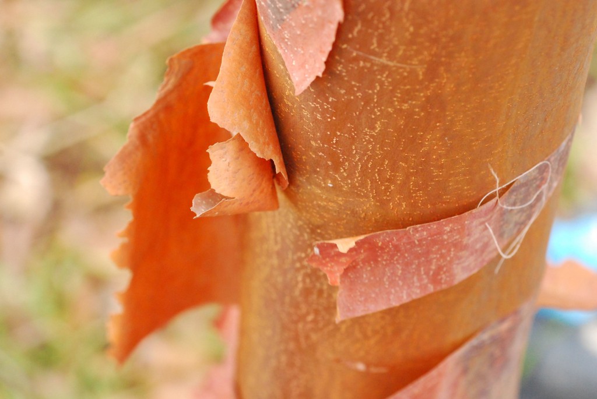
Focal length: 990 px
What's the camera depth reading for the curled bark piece located at (164, 206)? Looks like 266 mm.
What is the direct line distance between the curled bark piece located at (164, 206) and the point at (362, 120)? About 78 mm apart.
I want to know how far the point at (378, 122) is from the camera. 207 mm or so.
